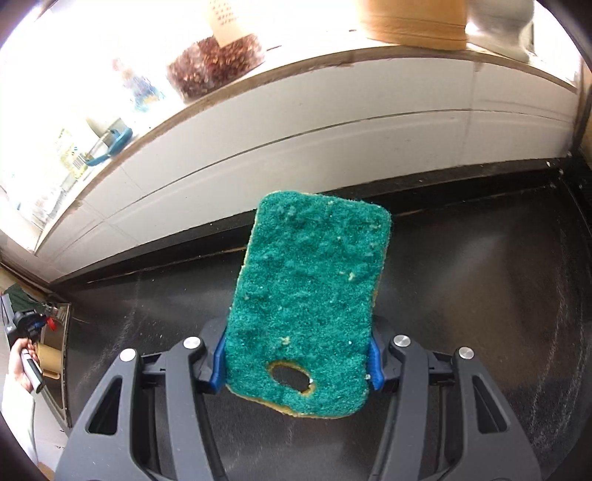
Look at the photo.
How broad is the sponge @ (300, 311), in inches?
2.2 inches or so.

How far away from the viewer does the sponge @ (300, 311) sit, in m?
Maybe 0.088 metres.

